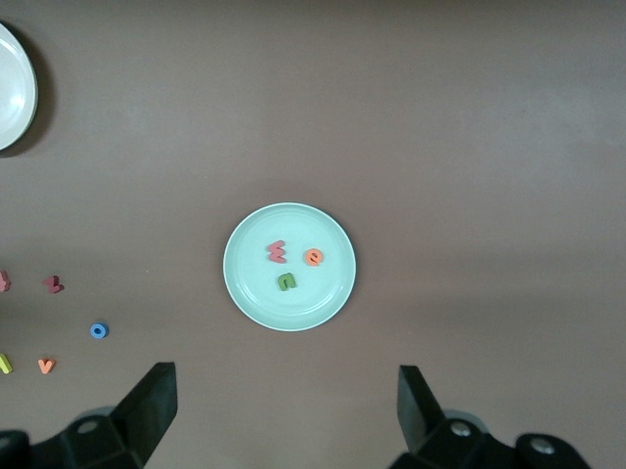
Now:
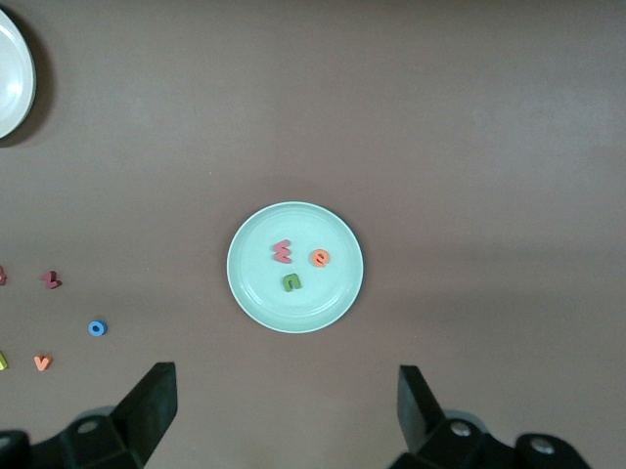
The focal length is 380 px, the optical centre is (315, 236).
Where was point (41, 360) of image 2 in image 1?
[45, 362]
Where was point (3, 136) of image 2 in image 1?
[7, 146]
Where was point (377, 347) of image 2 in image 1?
[372, 344]
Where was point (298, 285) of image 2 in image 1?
[293, 284]
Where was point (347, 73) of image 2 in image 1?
[336, 78]
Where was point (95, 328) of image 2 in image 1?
[97, 331]
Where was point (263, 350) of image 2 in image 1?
[261, 349]
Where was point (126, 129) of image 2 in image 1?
[124, 137]
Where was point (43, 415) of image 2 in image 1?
[47, 418]
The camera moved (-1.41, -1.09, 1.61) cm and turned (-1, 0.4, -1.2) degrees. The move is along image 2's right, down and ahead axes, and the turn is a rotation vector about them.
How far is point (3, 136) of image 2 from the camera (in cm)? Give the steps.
Same point in image 1: (7, 146)
Lens distortion: small
Without the rotation = (7, 146) rotated by (1, -0.4, 1.2) degrees = (3, 132)
Disparity in y = 132 - 136 = -4 px, too small to triangulate
Depth ~ 53.7 cm
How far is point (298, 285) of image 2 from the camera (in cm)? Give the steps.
Same point in image 1: (293, 284)
Lens distortion: small
Without the rotation = (293, 284) rotated by (1, -0.4, 1.2) degrees = (289, 277)
Disparity in x = 289 - 298 = -9 px, too small to triangulate
Depth ~ 57.9 cm
